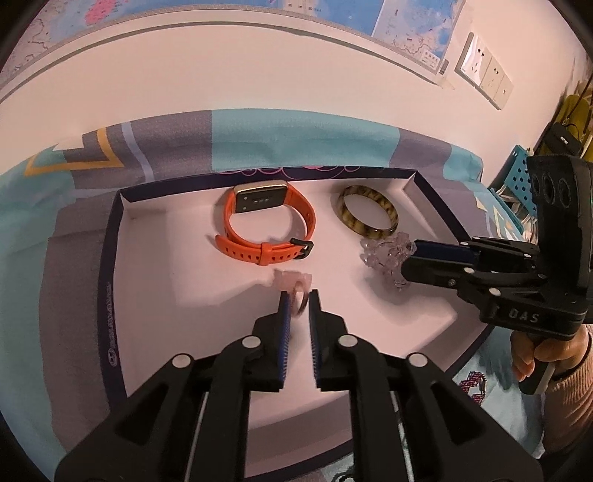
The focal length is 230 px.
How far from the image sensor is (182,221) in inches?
6.26

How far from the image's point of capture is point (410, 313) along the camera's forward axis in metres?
0.156

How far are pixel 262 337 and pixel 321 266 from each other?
93mm

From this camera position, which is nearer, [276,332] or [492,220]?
[276,332]

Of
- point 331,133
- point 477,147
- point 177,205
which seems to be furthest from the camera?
point 477,147

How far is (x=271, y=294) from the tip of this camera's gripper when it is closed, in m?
0.022

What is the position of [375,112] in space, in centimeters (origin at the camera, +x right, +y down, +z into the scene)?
(10.7, -17.5, 26.5)

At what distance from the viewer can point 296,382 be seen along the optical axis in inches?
4.46

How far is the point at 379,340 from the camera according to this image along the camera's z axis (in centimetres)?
13.9

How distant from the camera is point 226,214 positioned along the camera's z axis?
152 millimetres

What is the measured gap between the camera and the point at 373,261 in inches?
6.92

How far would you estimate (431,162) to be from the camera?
355mm

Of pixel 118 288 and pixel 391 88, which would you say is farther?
pixel 391 88

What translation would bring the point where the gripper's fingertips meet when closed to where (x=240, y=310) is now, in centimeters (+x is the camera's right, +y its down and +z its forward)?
(-3.5, 0.8, 0.2)

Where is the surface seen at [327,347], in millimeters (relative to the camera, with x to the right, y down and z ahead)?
(10, 37, 72)

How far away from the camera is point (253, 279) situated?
14.7cm

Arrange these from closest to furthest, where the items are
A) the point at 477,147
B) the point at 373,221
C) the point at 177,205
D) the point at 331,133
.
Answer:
the point at 177,205
the point at 373,221
the point at 331,133
the point at 477,147

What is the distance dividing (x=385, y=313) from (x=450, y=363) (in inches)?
3.01

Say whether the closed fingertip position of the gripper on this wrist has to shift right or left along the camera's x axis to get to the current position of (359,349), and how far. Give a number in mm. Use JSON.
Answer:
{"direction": "right", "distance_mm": 20}

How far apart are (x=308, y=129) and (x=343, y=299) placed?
0.619 feet

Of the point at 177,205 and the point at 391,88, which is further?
the point at 391,88

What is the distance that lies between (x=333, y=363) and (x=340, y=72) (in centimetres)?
27.3

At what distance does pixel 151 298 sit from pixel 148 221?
64 millimetres

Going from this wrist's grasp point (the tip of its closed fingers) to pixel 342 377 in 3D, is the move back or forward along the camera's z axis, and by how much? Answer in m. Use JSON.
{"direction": "back", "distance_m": 0.070}

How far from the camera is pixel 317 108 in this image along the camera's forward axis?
0.781ft

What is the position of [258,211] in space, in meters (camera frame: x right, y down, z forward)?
(-0.032, -0.023, 0.182)

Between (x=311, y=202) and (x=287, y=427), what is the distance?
0.174 m
